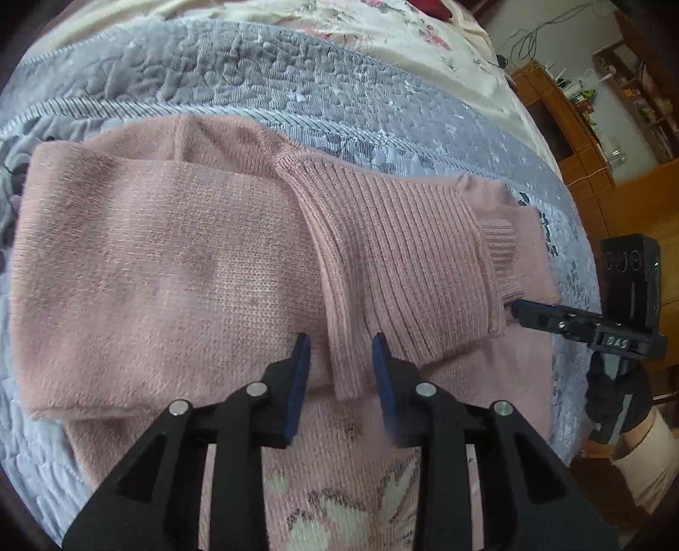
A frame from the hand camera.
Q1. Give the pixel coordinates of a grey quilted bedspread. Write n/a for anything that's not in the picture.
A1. (x=296, y=71)

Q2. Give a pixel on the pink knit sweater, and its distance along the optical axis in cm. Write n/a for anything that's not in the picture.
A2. (x=169, y=276), 11 centimeters

